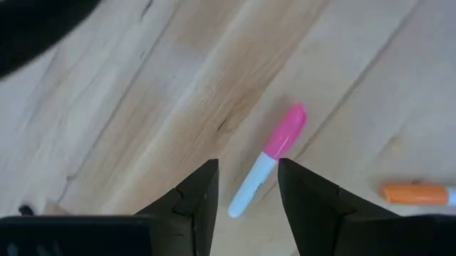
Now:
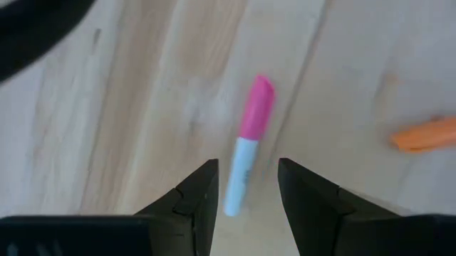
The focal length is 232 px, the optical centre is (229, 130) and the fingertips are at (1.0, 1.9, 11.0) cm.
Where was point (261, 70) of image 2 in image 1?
[300, 98]
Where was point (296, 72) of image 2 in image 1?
[329, 112]
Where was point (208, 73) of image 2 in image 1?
[251, 84]
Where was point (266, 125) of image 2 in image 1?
[288, 150]
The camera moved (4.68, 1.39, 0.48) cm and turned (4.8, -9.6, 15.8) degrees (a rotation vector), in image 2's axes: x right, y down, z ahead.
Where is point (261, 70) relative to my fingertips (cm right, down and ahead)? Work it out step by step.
Match in image 1: (300, 98)
Lens distortion: small
Corrected for the turn = (300, 98) rotated by (-4.8, 9.6, -15.8) degrees = (334, 91)
Parallax in x = 334 - 261 = 73 px
Pixels from centre = 334 - 229 = 105 px
Depth = (focal length * move right - pixels from centre * move ahead) / parallax = (232 * 4.68 - 105 * 0.48) / 73 = (1085.76 - 50.4) / 73 = 1035.36 / 73 = 14.2 cm
Right of the camera = (x - centre x) * depth / focal length = (261 - 229) * 14.2 / 232 = 2.0 cm
Down from the camera = (y - centre y) * depth / focal length = (70 - 130) * 14.2 / 232 = -3.7 cm
From the fingertips = (right, down, depth) - fingertips = (2.0, -3.7, 14.2) - (1.0, 1.9, 11.0) = (1.0, -5.6, 3.2) cm
Between the fingers? no
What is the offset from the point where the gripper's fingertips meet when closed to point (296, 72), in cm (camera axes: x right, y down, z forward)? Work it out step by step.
Match in image 1: (329, 112)
Lens distortion: small
Corrected for the turn = (329, 112) rotated by (-4.8, 9.6, -15.8) degrees = (371, 96)
Parallax in x = 371 - 296 = 75 px
Pixels from centre = 371 - 229 = 142 px
Depth = (focal length * move right - pixels from centre * move ahead) / parallax = (232 * 4.68 - 142 * 0.48) / 75 = (1085.76 - 68.16) / 75 = 1017.6 / 75 = 13.6 cm
Right of the camera = (x - centre x) * depth / focal length = (296 - 229) * 13.6 / 232 = 3.9 cm
Down from the camera = (y - centre y) * depth / focal length = (72 - 130) * 13.6 / 232 = -3.4 cm
From the fingertips = (right, down, depth) - fingertips = (3.9, -3.4, 13.6) - (1.0, 1.9, 11.0) = (2.9, -5.3, 2.6) cm
Between the fingers? no
